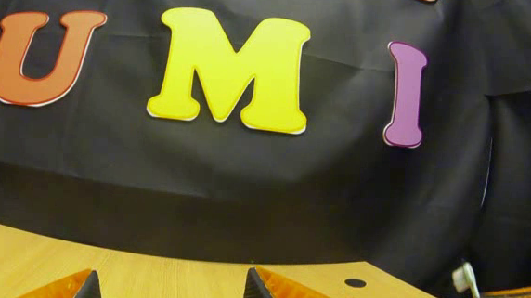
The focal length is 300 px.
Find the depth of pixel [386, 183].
Roughly 28.0 in

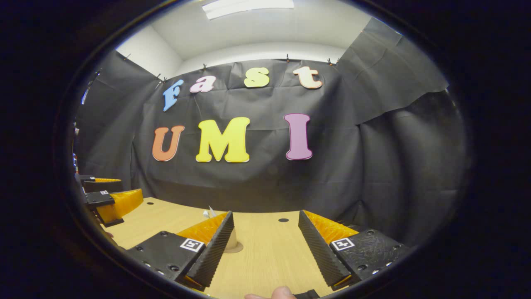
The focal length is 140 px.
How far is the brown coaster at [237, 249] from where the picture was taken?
Roughly 13.1 in

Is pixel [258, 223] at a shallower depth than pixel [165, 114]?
Yes

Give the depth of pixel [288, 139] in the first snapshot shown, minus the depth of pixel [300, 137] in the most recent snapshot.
-4.5 in

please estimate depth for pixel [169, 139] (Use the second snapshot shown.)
Roughly 33.6 in

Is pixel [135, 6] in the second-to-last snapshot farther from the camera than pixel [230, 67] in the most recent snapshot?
No

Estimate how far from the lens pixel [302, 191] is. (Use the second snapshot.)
Roughly 29.2 in

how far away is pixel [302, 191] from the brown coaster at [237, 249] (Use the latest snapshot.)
Roughly 20.7 in

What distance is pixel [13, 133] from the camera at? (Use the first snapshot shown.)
Roughly 17.7 in

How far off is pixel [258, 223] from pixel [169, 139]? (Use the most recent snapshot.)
Roughly 36.8 in

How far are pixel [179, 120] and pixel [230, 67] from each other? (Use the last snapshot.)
Roughly 27.2 in

